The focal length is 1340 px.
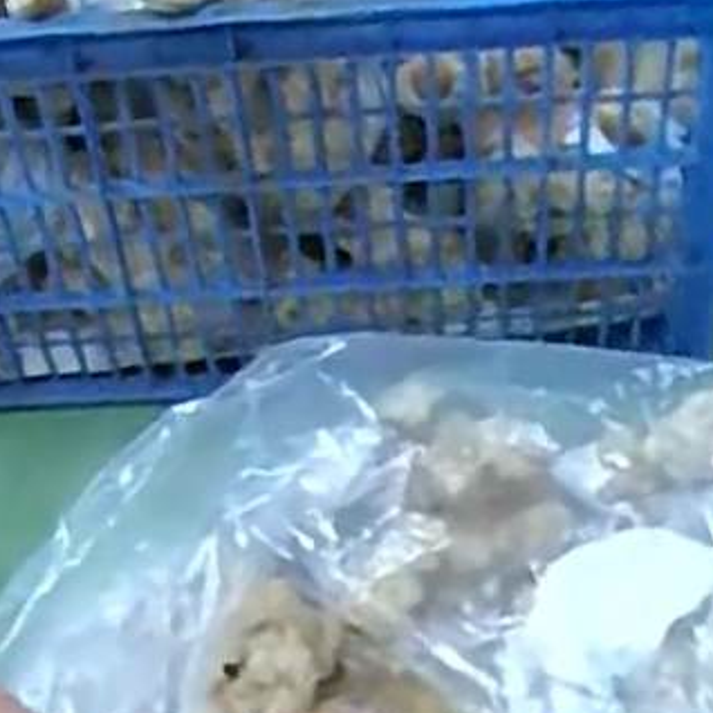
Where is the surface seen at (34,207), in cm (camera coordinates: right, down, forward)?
(-27.4, -12.7, 112.8)

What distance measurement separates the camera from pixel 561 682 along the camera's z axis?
80.0 centimetres

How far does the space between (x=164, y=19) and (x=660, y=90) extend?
38.2 cm

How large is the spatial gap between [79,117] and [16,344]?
273 mm

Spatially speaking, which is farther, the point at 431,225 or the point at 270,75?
the point at 431,225

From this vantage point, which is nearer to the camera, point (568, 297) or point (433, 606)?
point (433, 606)

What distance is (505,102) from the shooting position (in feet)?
3.67

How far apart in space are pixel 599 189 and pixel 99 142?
0.41 meters

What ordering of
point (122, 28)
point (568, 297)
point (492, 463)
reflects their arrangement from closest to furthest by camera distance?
1. point (492, 463)
2. point (122, 28)
3. point (568, 297)

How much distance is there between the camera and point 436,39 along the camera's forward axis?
97.6cm

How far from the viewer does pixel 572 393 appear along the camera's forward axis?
35.39 inches

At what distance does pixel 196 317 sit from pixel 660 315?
0.42m

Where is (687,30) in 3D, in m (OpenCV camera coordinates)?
(0.243, -0.239, 0.975)

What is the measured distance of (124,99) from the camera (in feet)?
3.39

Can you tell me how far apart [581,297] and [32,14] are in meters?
0.55

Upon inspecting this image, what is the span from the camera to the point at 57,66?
1.00 meters

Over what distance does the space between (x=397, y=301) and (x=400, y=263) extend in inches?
1.86

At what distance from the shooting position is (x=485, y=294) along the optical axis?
1220 mm

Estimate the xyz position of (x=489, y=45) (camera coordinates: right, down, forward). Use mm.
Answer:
(99, -230, 983)

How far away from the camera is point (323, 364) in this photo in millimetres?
870

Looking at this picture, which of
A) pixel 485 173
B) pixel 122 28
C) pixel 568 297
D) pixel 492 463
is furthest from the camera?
pixel 568 297

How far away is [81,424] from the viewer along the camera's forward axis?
1293 mm

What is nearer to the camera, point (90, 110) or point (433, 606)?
point (433, 606)
